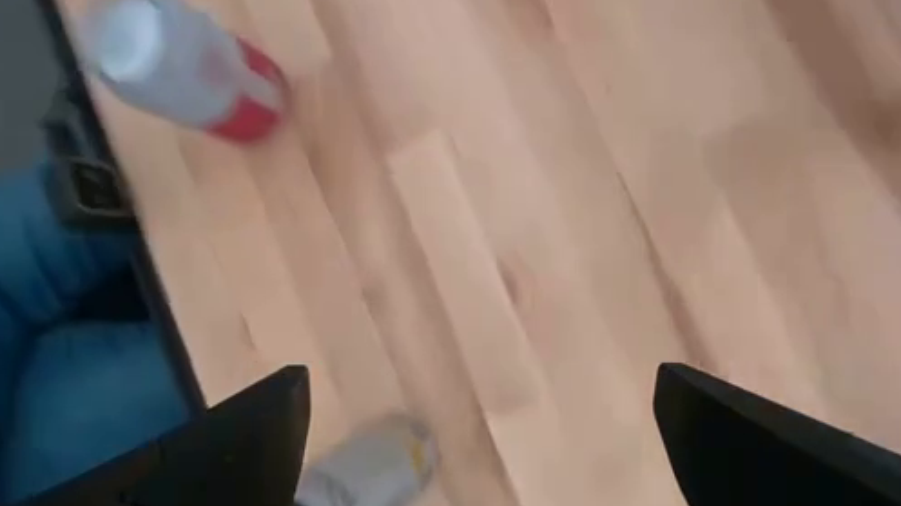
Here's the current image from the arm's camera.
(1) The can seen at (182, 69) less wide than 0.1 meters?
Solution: yes
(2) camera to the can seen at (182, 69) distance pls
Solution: 12.6 inches
